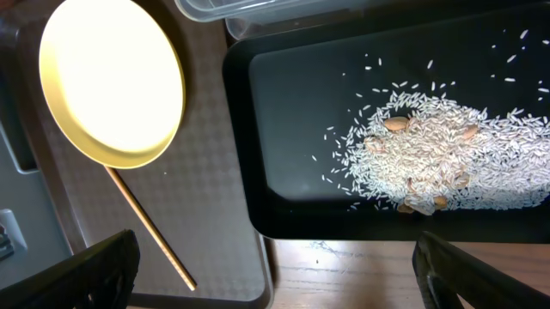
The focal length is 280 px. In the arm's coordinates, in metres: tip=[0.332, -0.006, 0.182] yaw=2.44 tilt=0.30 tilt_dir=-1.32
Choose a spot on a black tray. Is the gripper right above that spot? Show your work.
Black tray: at (290, 93)
Where the gripper would land: (321, 140)
Gap right in the picture ≈ -0.030 m
Gap up in the picture ≈ 0.045 m
Picture right, in the arm's axes = (cos(yaw), sin(yaw)) = (cos(2.44), sin(2.44)) = (-0.764, 0.645)
Picture up, in the arm's axes = (-sin(yaw), cos(yaw)) = (-0.645, -0.764)
Move = gap right × picture right + gap up × picture up = -0.030 × (-0.764, 0.645) + 0.045 × (-0.645, -0.764) = (-0.006, -0.054) m
New position = tip + move = (0.332, -0.006) + (-0.006, -0.054) = (0.326, -0.060) m
Distance to move = √((-0.006)² + (-0.054)²) = 0.054 m
Lined up (within 0.02 m)? 0.054 ≥ 0.02, so no
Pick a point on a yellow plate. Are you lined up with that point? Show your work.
Yellow plate: at (112, 74)
Where the gripper would land: (321, 140)
Gap right in the picture ≈ -0.235 m
Gap up in the picture ≈ 0.064 m
Picture right, in the arm's axes = (cos(yaw), sin(yaw)) = (cos(2.44), sin(2.44)) = (-0.764, 0.645)
Picture up, in the arm's axes = (-sin(yaw), cos(yaw)) = (-0.645, -0.764)
Move = gap right × picture right + gap up × picture up = -0.235 × (-0.764, 0.645) + 0.064 × (-0.645, -0.764) = (0.138, -0.200) m
New position = tip + move = (0.332, -0.006) + (0.138, -0.200) = (0.470, -0.206) m
Distance to move = √(0.138² + (-0.200)²) = 0.243 m
Lined up (within 0.02 m)? 0.243 ≥ 0.02, so no
